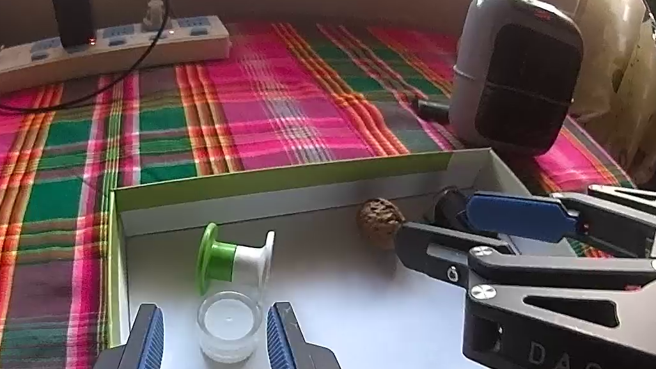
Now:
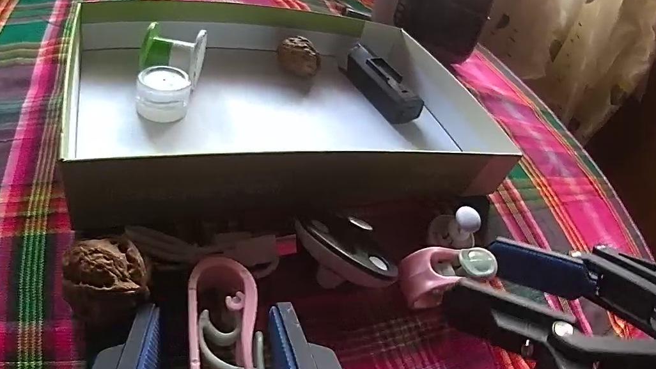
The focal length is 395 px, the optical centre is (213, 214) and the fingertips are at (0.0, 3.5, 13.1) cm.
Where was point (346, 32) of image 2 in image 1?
[430, 168]
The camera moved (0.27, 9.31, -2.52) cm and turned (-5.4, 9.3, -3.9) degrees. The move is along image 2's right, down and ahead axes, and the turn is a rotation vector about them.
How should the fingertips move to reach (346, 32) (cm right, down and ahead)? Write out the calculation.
Match in image 1: (430, 168)
Lens distortion: too large to triangulate
Estimated depth ~ 25.8 cm
Right of the camera ~ 9.8 cm
Down from the camera ~ -13.4 cm
From the fingertips = (right, down, depth) - fingertips = (9.8, -13.4, 25.8) - (0.0, 3.5, 13.1) = (9.8, -16.9, 12.7) cm
Between the fingers? no
